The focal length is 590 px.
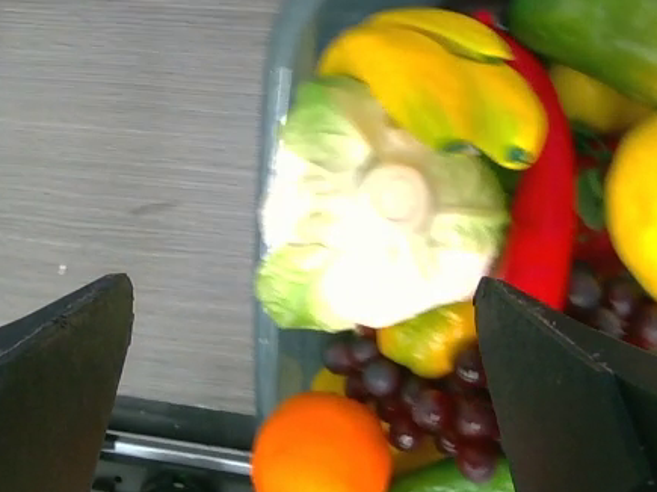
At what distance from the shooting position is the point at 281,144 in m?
0.278

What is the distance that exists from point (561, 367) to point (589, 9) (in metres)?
0.212

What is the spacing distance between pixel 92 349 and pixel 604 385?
3.74 inches

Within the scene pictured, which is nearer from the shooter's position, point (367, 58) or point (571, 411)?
point (571, 411)

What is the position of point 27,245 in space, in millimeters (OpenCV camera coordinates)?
(-219, -1, 422)

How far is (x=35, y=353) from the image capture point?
0.096 metres

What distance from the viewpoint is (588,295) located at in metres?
0.278

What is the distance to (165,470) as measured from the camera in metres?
0.457

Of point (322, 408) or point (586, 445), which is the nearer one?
point (586, 445)

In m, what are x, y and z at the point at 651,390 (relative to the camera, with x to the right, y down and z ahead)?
(0.042, 0.018, 0.078)

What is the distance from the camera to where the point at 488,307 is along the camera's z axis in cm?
13.9

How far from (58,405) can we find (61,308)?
1.8 cm

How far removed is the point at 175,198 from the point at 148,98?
0.069 meters

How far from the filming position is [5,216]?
417 mm

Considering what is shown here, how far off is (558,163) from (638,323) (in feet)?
0.286

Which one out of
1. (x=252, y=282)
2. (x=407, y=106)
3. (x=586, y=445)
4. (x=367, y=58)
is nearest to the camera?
(x=586, y=445)

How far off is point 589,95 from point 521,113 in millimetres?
101

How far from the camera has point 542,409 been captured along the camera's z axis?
0.108 m

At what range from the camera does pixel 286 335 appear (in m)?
0.351

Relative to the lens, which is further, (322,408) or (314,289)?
(322,408)

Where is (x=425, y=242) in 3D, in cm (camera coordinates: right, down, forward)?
(4.4, -0.2, 27.1)

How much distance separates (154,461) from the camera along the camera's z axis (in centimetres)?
46.2

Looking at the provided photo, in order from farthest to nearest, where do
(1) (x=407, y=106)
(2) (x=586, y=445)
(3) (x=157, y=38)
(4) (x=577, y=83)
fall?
(3) (x=157, y=38), (4) (x=577, y=83), (1) (x=407, y=106), (2) (x=586, y=445)
